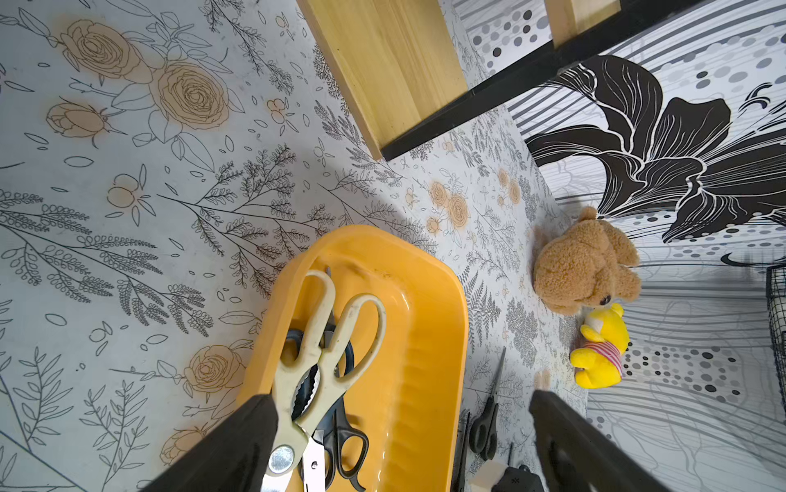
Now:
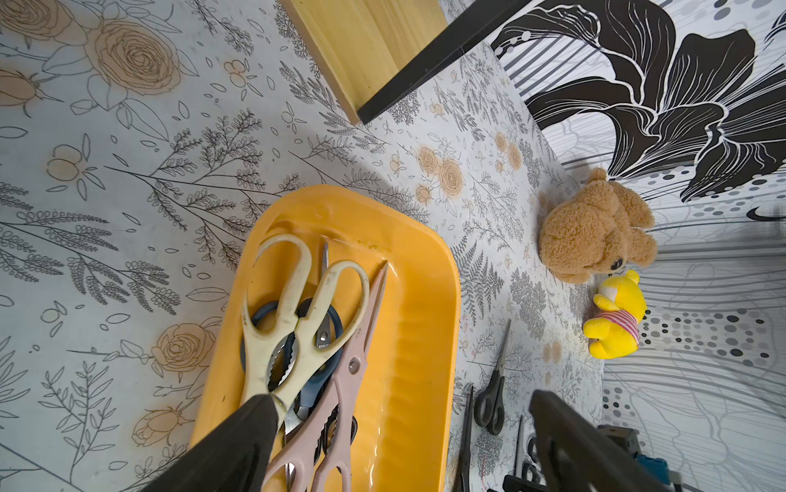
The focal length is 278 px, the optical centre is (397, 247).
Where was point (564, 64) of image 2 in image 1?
[562, 111]
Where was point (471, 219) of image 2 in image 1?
[474, 250]
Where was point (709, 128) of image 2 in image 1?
[689, 179]
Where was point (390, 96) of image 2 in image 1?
[414, 141]
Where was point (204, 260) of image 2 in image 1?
[237, 285]
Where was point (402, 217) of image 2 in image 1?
[419, 253]
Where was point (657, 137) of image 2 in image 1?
[643, 183]
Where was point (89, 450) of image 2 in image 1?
[121, 468]
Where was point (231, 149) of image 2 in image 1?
[268, 180]
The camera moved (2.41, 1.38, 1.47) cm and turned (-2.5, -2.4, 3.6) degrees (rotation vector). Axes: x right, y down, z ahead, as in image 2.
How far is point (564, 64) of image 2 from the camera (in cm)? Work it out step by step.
Match in image 1: (562, 111)
Lens distortion: small, but non-square pixels can throw off triangulation
Estimated depth ≈ 43.4 cm
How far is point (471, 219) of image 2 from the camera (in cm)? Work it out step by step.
Match in image 1: (474, 250)
Lens distortion: small
Corrected for the turn = (474, 250) rotated by (2.5, 2.4, -3.6) degrees = (486, 233)
Parallax in x = 486 − 471 = 15 px
Pixels from centre = 486 − 397 = 89 px
Depth = (focal length × move right − pixels from centre × move ahead) / parallax = (278 × 2.41 − 89 × 1.47) / 15 = (669.98 − 130.83) / 15 = 539.15 / 15 = 35.9 cm
